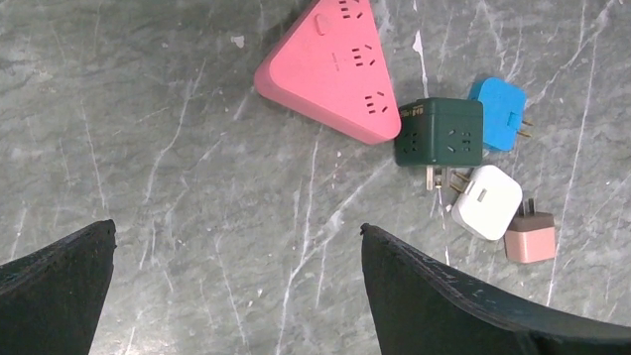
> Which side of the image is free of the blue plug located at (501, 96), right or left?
left
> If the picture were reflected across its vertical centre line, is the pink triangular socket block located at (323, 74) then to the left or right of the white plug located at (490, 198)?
right
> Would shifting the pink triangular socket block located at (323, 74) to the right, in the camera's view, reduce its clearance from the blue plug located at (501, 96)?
yes
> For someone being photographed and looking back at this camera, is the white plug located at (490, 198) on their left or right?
left
